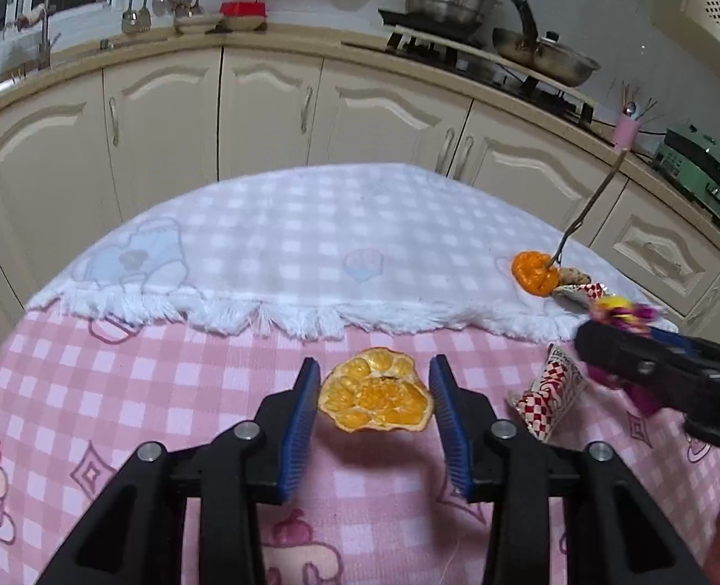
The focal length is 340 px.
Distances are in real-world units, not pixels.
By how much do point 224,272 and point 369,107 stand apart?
2.416 feet

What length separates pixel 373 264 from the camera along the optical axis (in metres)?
0.22

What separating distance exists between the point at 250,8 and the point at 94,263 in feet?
5.25

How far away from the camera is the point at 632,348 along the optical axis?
0.09 m

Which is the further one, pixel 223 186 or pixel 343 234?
pixel 223 186

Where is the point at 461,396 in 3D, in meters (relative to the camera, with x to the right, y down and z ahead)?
(0.030, 0.032, 0.094)

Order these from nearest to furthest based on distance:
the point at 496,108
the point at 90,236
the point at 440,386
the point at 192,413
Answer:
the point at 440,386 < the point at 192,413 < the point at 496,108 < the point at 90,236

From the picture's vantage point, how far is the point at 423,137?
0.74 metres

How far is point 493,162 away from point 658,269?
52.7 centimetres

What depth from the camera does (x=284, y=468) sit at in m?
0.07

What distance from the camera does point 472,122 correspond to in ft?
2.19

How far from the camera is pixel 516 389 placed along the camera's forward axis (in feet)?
0.55

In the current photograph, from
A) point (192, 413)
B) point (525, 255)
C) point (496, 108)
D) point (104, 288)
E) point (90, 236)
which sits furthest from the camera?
point (90, 236)

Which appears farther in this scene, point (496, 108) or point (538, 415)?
point (496, 108)

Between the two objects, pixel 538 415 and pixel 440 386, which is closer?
pixel 440 386

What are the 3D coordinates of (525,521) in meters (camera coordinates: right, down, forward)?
(0.031, 0.045, 0.048)

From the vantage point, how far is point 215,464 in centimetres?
6.5

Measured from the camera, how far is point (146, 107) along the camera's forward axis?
2.310 ft

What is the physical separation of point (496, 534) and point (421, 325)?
14.1 centimetres

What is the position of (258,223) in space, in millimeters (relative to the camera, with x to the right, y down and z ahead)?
(-73, -49, 228)

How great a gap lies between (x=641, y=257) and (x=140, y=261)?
37.55 inches

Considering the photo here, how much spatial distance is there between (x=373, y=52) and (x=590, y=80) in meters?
0.82

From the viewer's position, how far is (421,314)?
0.19 meters
